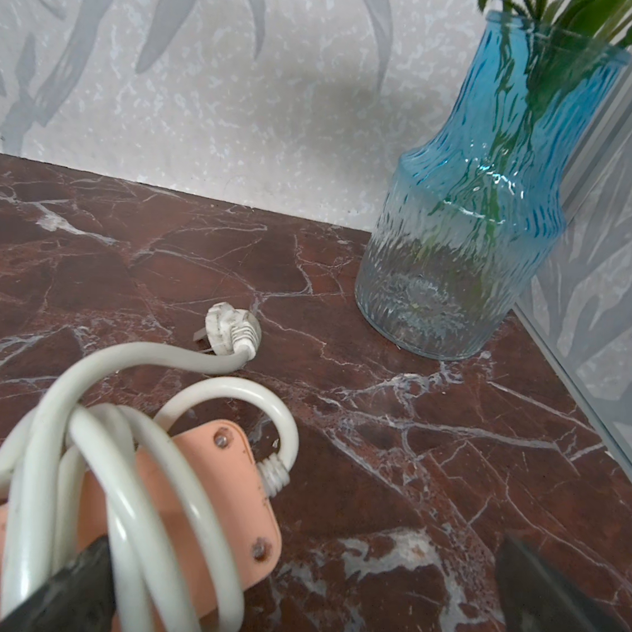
Prompt: Would the white plug located at (229, 334) remain out ahead of the end effector after it moves 60 millimeters forward? Yes or no?
Response: Yes.

Prompt: I'm aiming for the white plug located at (229, 334): left or right from here?
Response: Left.

